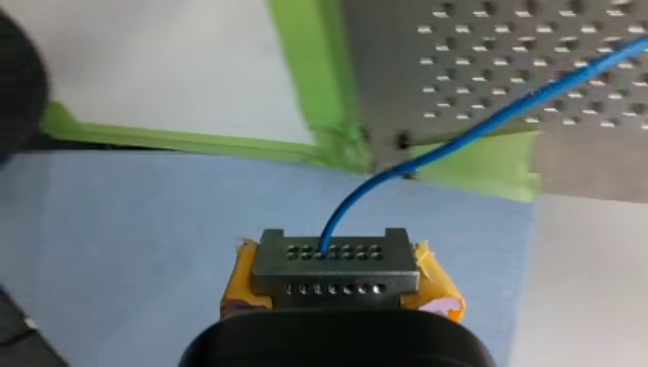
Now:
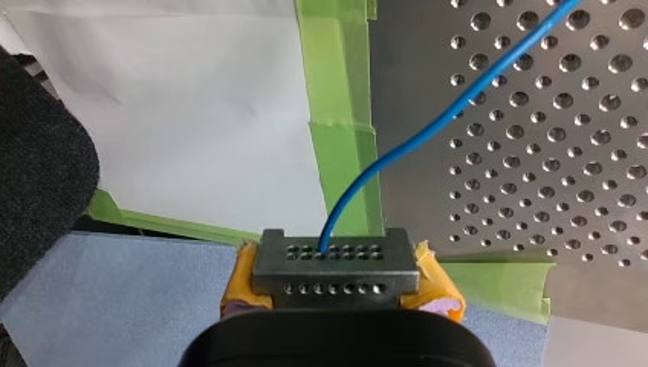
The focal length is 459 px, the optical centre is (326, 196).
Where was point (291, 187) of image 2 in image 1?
[255, 73]
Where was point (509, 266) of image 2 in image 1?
[493, 140]
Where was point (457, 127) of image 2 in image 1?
out of view
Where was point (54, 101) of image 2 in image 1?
out of view
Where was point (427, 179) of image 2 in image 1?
[401, 44]
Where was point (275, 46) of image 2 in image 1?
out of view
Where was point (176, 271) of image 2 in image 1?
[148, 186]
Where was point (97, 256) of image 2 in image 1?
[63, 176]
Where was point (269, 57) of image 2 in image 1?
out of view
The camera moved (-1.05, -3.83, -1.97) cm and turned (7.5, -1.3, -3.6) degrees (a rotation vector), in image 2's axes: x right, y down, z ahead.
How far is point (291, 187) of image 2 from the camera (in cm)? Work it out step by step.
Match in image 1: (255, 73)
Lens distortion: small
Without the rotation = (255, 73) rotated by (-7.5, 1.3, 3.6) degrees = (273, 132)
Parallax in y = 132 - 187 = -55 px
Pixels from centre = 132 - 196 = -64 px
Depth = (focal length · move down - pixels from centre · move ahead) / parallax = (459 · (-3.83) - (-64) · (-1.97)) / (-55) = (-1757.97 - 126.08) / (-55) = -1884.05 / (-55) = 34.3 cm
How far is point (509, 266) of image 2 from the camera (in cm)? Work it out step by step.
Match in image 1: (493, 140)
Lens distortion: small
Without the rotation = (493, 140) rotated by (-7.5, 1.3, 3.6) degrees = (505, 211)
Parallax in y = 211 - 266 = -55 px
Pixels from centre = 211 - 196 = 15 px
Depth = (focal length · move down - pixels from centre · move ahead) / parallax = (459 · (-3.83) - 15 · (-1.97)) / (-55) = (-1757.97 - (-29.55)) / (-55) = -1728.42 / (-55) = 31.4 cm
